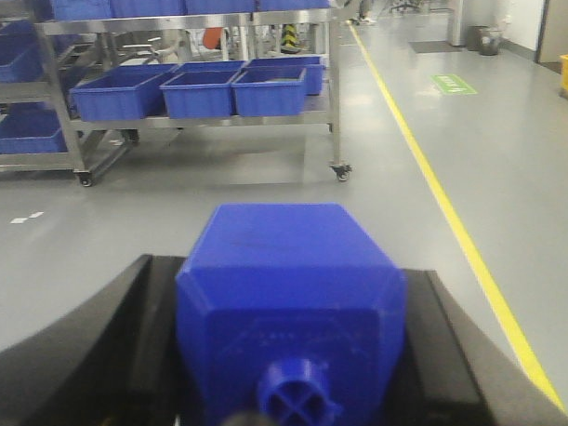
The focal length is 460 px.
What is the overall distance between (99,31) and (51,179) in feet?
3.170

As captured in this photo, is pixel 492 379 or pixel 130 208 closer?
pixel 492 379

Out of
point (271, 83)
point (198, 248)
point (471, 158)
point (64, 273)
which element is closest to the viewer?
point (198, 248)

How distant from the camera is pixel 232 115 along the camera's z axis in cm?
231.5

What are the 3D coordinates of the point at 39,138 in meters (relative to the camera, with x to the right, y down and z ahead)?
(-1.303, -0.400, 2.441)

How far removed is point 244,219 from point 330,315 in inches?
1.39

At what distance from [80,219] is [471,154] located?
2.092m

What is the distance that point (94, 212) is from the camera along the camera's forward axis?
2292mm

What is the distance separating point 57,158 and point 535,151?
261.8 cm

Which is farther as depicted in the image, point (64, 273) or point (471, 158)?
point (471, 158)

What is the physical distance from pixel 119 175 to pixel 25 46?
2.725ft

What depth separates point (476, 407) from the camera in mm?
70

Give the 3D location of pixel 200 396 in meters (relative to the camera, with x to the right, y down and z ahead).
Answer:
(-0.015, 0.032, 0.083)

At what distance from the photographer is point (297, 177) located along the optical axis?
250.1cm

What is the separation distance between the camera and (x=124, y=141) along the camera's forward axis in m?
3.085

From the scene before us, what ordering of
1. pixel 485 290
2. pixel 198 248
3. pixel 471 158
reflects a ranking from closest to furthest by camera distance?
pixel 198 248 → pixel 485 290 → pixel 471 158

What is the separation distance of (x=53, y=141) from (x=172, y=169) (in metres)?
0.638

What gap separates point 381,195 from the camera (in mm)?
2258

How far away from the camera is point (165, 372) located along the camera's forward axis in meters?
0.083

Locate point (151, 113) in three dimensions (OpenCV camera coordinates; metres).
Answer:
(-0.693, -0.522, 2.395)

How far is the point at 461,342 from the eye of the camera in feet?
0.275

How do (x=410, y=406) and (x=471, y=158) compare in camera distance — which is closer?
(x=410, y=406)

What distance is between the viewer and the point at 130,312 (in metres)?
0.087
